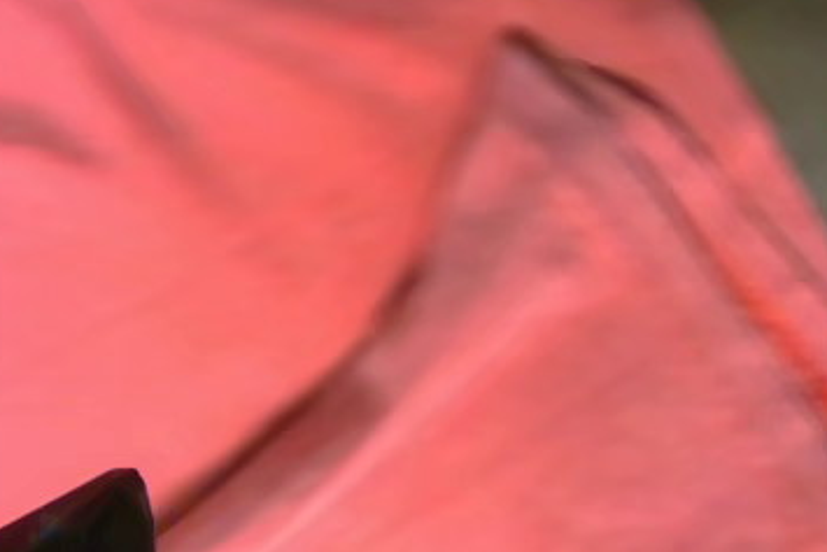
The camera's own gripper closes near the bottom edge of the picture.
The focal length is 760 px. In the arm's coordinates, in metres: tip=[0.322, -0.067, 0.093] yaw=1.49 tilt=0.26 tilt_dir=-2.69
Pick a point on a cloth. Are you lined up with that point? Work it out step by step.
Cloth: pixel (248, 238)
Going straight down, the gripper lands at: (572, 305)
Error right in the image ≈ -0.088 m
Error up in the image ≈ 0.015 m
Image right, in the arm's axes = (cos(yaw), sin(yaw)) = (cos(1.49), sin(1.49)) = (0.081, 0.997)
Image up, in the arm's axes = (-sin(yaw), cos(yaw)) = (-0.997, 0.081)
Move = error right · image right + error up · image up = -0.088 · (0.081, 0.997) + 0.015 · (-0.997, 0.081) = (-0.022, -0.087) m
Target = tip + move = (0.322, -0.067) + (-0.022, -0.087) = (0.300, -0.154) m
Length of the move = √((-0.022)² + (-0.087)²) = 0.090 m
Lined up (within 0.02 m)? 0.090 ≥ 0.02, so no
